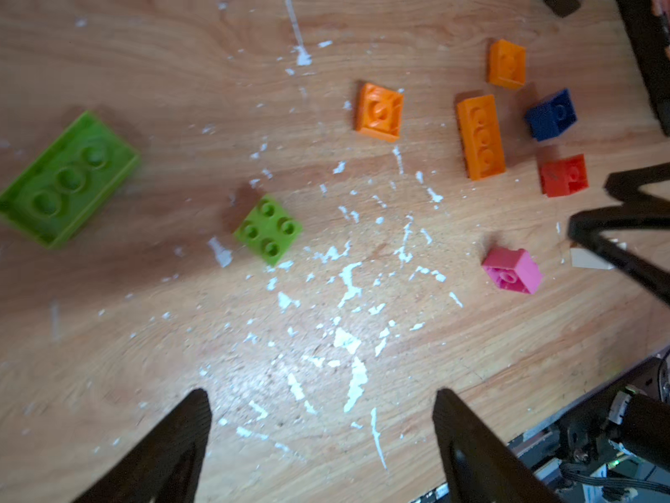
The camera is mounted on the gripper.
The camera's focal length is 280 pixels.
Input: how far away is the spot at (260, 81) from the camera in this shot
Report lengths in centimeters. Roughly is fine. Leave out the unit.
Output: 19
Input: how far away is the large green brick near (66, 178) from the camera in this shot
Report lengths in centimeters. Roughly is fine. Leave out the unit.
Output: 14
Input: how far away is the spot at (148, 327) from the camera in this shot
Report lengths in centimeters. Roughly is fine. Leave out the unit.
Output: 17
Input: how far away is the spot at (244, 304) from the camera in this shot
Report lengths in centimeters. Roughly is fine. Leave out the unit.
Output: 19
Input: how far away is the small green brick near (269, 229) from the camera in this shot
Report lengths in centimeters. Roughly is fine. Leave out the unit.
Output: 17
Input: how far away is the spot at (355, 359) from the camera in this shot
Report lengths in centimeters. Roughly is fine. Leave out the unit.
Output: 22
